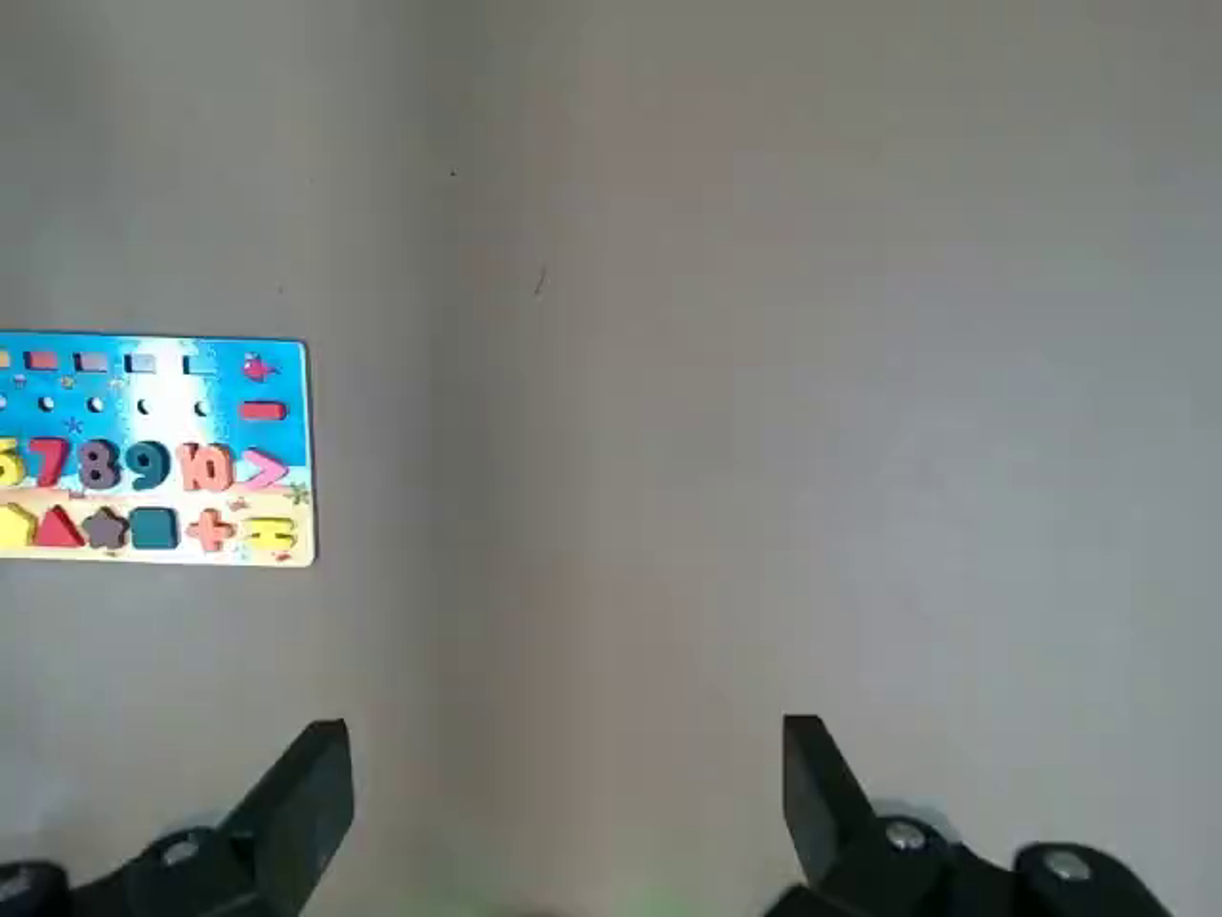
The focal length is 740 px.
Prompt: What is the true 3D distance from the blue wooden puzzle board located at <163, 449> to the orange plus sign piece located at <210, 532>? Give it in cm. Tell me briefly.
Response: I get 7.3 cm.

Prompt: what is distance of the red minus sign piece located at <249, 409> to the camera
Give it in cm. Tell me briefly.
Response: That's 56.6 cm.

